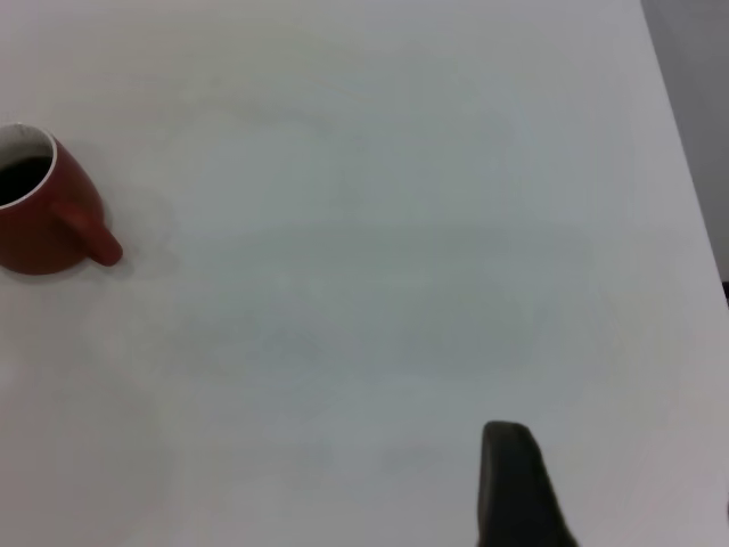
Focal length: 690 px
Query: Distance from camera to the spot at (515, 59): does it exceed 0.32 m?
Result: Yes.
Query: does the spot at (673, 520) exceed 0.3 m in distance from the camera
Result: Yes.
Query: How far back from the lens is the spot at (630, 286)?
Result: 0.535 m.
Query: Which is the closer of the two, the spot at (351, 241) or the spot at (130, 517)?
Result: The spot at (130, 517).
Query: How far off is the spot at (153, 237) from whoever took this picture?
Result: 0.557 m.
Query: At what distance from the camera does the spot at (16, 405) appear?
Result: 0.490 m.
